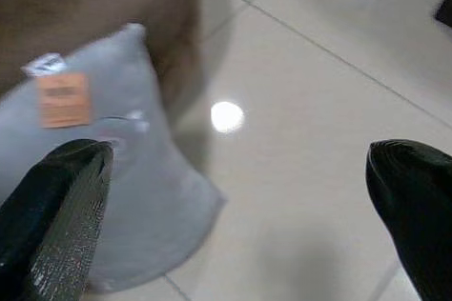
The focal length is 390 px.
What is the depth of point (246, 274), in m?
0.635
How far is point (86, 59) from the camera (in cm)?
35.8
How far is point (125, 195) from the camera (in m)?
0.423
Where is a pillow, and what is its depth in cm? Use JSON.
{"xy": [163, 207], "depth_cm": 49.0}
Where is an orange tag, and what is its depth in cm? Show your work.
Pixel: (63, 92)
Opposite edges: (61, 74), (67, 127)
Size in the image = √((67 − 61)² + (127 − 74)²) = 53 px
Real size ≈ 4.8 cm
Distance from the camera = focal length × real size / size in the image = 390 × 4.8 / 53 = 35.3 cm
